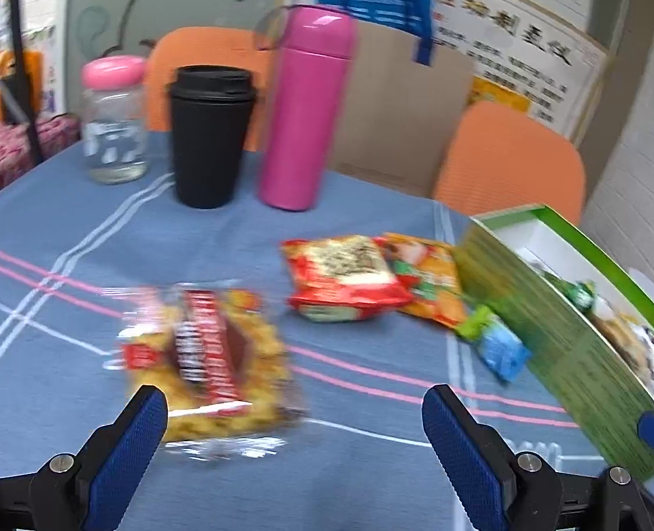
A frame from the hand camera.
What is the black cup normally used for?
Holding drinks
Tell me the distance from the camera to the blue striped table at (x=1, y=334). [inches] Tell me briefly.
Approximately 6.3 in.
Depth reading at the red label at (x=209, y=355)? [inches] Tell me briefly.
It's about 6.8 in away.
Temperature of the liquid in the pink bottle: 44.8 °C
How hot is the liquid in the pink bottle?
The liquid in the pink bottle is at 44.8 °C.
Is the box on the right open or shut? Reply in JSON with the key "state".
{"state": "open"}
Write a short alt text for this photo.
A robot gripper faces snack packets, drink containers and a box on a blue striped tablecloth.
